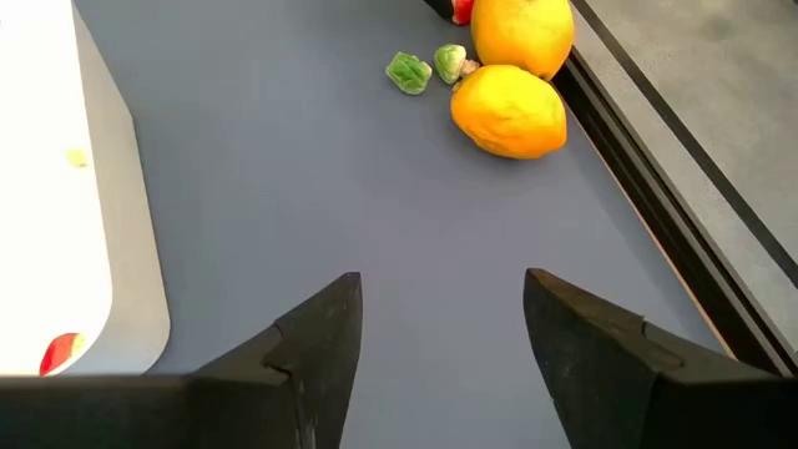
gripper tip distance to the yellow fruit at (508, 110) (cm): 17.2
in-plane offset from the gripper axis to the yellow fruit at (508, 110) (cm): right 5.6; up 3.4
